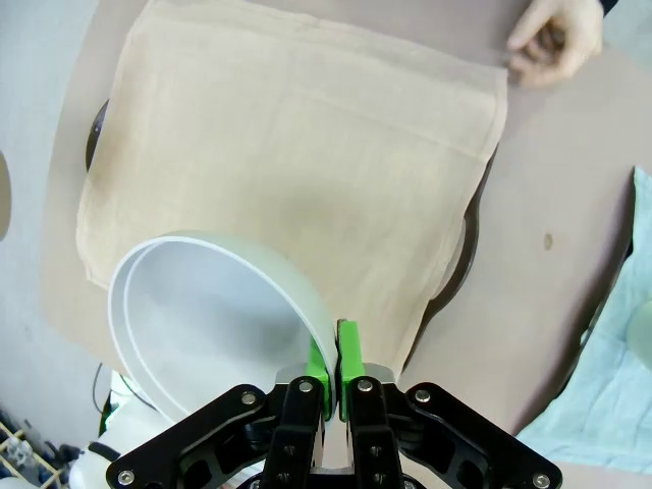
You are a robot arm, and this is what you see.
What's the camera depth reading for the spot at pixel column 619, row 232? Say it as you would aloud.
Thirty-one centimetres.
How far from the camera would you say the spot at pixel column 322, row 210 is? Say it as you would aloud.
Thirty-five centimetres.
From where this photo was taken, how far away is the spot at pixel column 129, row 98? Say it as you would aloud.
Thirty-six centimetres.
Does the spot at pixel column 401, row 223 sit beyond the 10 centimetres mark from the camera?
Yes.
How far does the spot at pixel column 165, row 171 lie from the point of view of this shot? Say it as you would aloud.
Thirty-seven centimetres.
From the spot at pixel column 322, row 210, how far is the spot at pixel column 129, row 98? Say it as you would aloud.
Twenty-six centimetres.
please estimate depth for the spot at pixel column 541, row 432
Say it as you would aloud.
Thirty-five centimetres.
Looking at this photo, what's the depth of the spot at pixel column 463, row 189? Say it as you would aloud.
Thirty-two centimetres.
